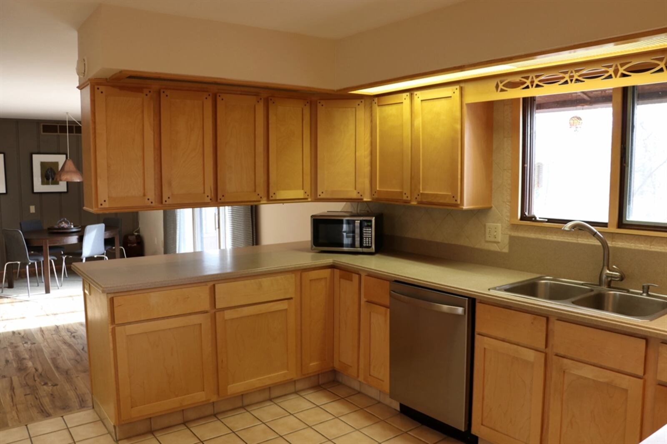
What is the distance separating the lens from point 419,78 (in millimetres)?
3133

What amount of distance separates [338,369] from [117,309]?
1.50 m

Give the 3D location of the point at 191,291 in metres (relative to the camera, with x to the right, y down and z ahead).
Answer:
(-0.80, 0.39, 2.99)

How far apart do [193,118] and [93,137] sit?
23.8 inches

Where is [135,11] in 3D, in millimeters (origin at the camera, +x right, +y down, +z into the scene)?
(-1082, -1152, 2902)

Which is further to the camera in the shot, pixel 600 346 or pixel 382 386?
pixel 382 386

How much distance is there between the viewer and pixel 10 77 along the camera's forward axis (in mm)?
4723

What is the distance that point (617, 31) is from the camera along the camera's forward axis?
7.09ft

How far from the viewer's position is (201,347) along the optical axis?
3074 mm

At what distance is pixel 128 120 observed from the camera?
314cm

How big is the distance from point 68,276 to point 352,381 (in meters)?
5.85

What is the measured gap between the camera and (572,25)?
91.1 inches

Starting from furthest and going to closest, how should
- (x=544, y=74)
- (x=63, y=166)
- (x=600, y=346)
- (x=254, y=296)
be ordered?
(x=63, y=166), (x=254, y=296), (x=544, y=74), (x=600, y=346)

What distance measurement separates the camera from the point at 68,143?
8523mm

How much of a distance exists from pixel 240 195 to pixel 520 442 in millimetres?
2209

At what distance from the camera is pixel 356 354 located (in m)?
3.42

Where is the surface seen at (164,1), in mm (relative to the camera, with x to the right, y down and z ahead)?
(-881, -1150, 2760)

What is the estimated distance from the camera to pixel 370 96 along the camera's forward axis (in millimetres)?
3725

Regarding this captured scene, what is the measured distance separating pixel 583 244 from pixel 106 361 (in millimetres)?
2650

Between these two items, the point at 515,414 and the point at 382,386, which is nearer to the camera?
the point at 515,414

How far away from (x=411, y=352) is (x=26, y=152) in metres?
7.61

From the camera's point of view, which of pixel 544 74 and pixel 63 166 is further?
pixel 63 166

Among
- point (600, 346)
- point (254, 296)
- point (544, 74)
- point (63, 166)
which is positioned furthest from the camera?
point (63, 166)
